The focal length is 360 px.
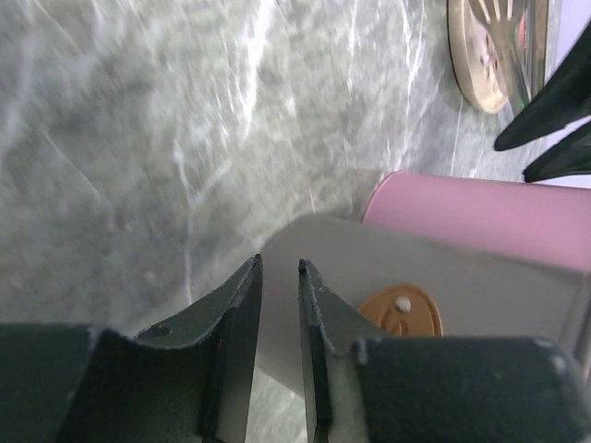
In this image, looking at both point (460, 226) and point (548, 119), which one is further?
point (548, 119)

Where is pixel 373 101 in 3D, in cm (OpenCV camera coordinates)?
(5.4, -8.3, 24.6)

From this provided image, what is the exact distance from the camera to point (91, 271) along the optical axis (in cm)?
13.5

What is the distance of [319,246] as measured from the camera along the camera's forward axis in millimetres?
184

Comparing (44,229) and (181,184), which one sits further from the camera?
(181,184)

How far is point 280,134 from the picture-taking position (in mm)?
190

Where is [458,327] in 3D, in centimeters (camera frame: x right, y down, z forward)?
(5.7, 3.6, 12.6)

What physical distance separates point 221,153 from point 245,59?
4.5 cm

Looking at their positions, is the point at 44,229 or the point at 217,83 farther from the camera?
the point at 217,83

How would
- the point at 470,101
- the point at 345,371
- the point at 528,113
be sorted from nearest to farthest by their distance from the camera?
the point at 345,371, the point at 528,113, the point at 470,101

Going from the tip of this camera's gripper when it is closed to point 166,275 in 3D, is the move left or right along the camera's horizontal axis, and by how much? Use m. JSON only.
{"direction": "left", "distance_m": 0.050}

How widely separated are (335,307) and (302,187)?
125 millimetres

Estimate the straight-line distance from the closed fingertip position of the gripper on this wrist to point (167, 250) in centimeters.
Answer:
5.0

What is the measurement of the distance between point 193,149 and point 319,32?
0.103 meters

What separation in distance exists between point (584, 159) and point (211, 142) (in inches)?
8.86

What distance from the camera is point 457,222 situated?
22.0 centimetres

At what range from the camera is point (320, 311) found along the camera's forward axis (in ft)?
0.297

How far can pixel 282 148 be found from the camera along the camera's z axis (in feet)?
0.634

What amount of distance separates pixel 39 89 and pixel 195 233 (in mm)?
78

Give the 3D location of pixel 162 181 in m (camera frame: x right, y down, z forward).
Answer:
(-0.055, -0.018, 0.149)

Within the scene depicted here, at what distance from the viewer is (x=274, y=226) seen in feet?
0.655

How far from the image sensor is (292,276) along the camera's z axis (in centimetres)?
17.8

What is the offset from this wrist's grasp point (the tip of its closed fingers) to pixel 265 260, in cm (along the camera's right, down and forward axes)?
(-0.9, 0.2, 4.2)

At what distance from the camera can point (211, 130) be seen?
161 millimetres

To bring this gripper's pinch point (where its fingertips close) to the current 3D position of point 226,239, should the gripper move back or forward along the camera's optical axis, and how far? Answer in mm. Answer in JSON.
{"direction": "forward", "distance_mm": 29}

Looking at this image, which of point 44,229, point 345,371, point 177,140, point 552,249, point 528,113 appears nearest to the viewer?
point 345,371

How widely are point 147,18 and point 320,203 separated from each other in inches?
5.20
